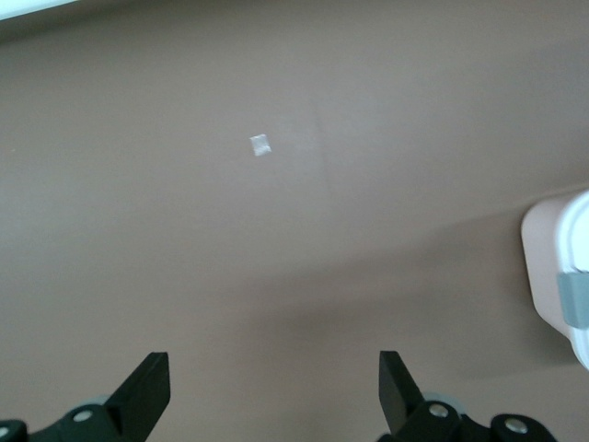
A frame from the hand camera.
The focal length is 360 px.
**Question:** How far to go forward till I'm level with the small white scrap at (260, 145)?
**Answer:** ~16.0 in.

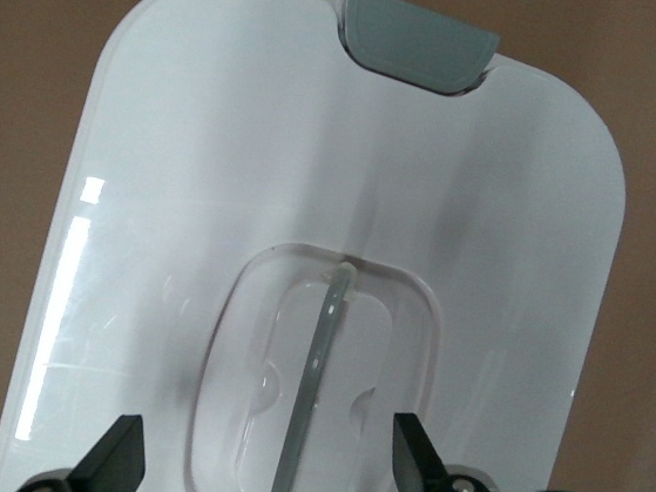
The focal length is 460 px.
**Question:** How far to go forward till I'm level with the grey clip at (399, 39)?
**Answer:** ~1.4 in.

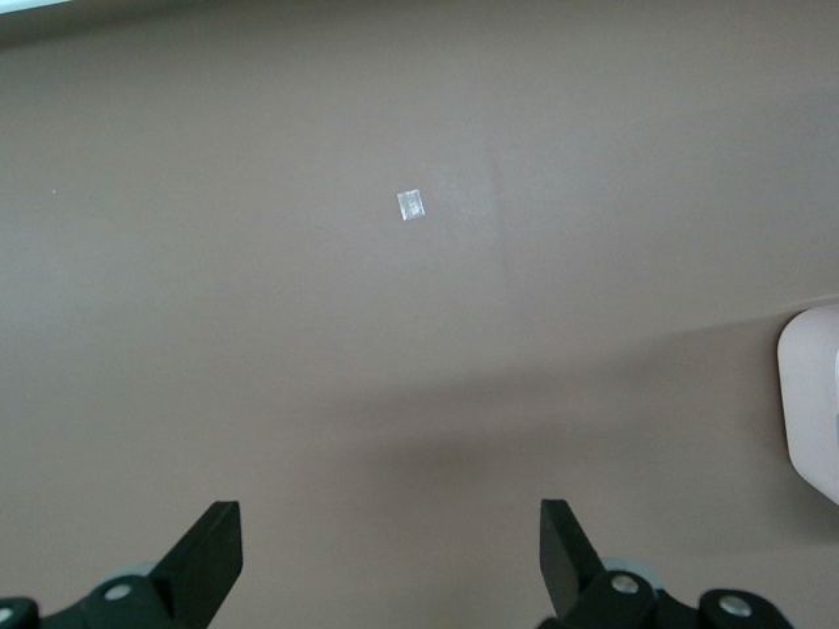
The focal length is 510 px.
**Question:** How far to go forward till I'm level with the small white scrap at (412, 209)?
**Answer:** ~15.9 in.

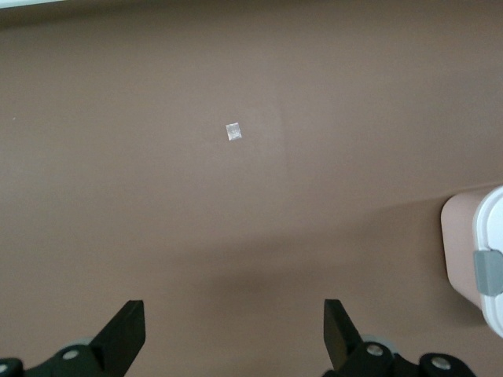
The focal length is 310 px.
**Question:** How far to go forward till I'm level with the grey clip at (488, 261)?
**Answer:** ~10.2 in.

